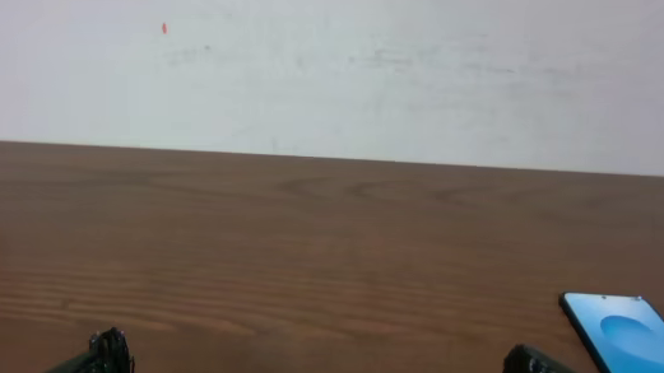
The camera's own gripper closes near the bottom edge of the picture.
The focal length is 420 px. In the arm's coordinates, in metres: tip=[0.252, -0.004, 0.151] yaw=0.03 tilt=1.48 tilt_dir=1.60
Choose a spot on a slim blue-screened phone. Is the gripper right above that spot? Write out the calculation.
Slim blue-screened phone: at (651, 369)
Going straight down, the gripper lands: below the image
Offset right in the image ≈ 0.253 m
Offset up in the image ≈ 0.136 m
Image right, in the arm's axes = (cos(yaw), sin(yaw)) = (cos(0.03), sin(0.03)) = (1.000, 0.030)
Image up, in the arm's axes = (-sin(yaw), cos(yaw)) = (-0.030, 1.000)
Move = offset right × image right + offset up × image up = 0.253 × (1.000, 0.030) + 0.136 × (-0.030, 1.000) = (0.249, 0.144) m
Goal = tip + move = (0.252, -0.004) + (0.249, 0.144) = (0.501, 0.140) m
Distance to move = √(0.249² + 0.144²) = 0.288 m
Lined up (within 0.02 m)? 0.288 ≥ 0.02, so no
